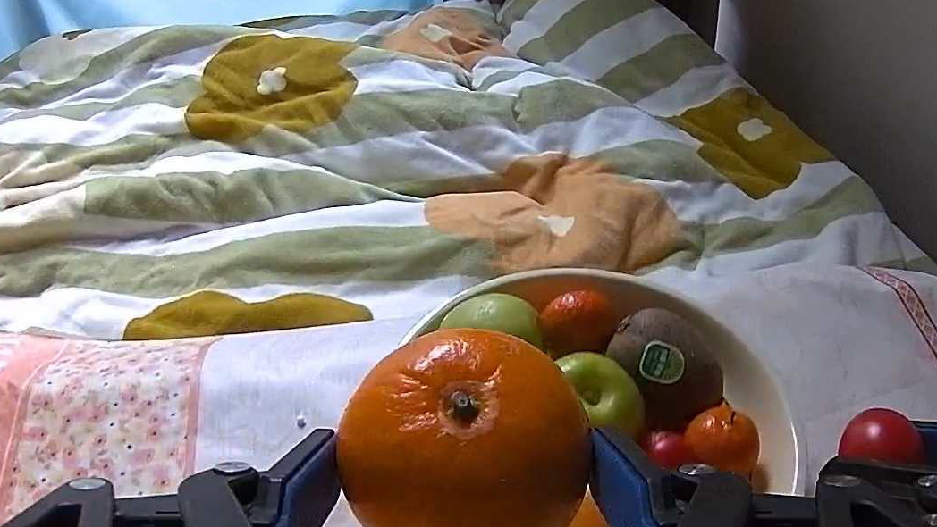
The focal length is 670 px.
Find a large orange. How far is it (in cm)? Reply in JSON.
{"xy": [464, 454], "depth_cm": 12.5}
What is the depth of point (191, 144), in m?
0.840
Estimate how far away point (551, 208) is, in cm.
77.3
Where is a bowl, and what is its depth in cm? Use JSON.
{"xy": [752, 386], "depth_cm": 31.4}
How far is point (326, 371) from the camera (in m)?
0.351
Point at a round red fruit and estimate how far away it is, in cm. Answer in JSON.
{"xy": [881, 434], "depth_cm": 17.9}
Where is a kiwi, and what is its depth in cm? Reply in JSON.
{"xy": [662, 349], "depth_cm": 30.2}
